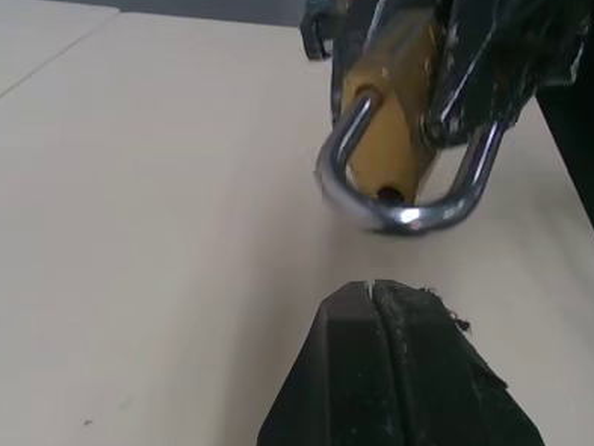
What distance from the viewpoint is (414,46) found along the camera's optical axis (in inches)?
3.92

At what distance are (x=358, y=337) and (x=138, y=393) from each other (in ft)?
0.491

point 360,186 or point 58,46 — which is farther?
point 58,46

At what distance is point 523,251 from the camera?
27.8 cm

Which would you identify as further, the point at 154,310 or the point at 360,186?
the point at 154,310

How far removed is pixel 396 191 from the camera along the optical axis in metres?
0.097

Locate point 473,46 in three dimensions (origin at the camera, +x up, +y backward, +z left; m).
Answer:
(0.028, -0.094, -0.028)

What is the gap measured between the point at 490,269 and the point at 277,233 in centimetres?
9.8

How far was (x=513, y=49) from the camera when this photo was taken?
0.100 m

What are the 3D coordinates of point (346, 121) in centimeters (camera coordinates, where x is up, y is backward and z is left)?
(1.6, -9.4, -0.8)

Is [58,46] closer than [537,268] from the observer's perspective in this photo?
No

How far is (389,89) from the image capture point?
0.093 m

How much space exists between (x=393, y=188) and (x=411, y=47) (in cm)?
2.4

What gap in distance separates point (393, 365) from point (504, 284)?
205mm

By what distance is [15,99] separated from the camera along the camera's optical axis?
0.391 m

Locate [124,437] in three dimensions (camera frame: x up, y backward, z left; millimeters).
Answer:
(-68, -187, 54)

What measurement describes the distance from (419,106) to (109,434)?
0.149 metres

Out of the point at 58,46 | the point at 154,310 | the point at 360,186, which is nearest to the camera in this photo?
the point at 360,186

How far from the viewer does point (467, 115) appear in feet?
0.308

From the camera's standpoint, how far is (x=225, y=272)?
256 mm

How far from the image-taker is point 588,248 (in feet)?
0.931

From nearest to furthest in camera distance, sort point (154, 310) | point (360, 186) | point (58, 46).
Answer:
point (360, 186) → point (154, 310) → point (58, 46)

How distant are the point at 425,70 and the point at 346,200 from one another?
0.089ft
